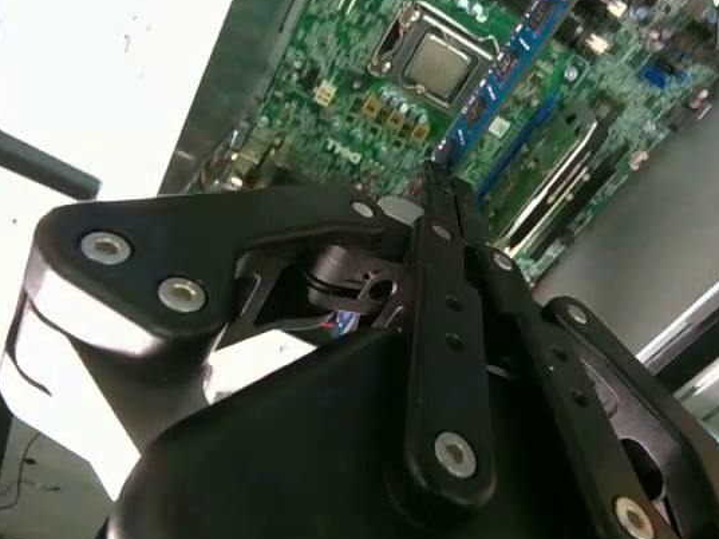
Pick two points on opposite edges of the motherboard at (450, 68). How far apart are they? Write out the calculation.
Physical span: about 25.2 cm
Edge pixels: (299, 19), (665, 138)
Span in pixels = sqrt((665 - 299)^2 + (138 - 19)^2) = 385 px
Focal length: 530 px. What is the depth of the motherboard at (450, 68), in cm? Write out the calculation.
Depth = focal length * physical span / span in pixels = 530 * 25.2 / 385 = 34.7 cm
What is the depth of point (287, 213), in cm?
10.3
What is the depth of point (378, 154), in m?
0.365
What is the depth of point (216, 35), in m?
0.196
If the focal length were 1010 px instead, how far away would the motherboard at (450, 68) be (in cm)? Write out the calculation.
Depth = focal length * physical span / span in pixels = 1010 * 25.2 / 385 = 66.1 cm
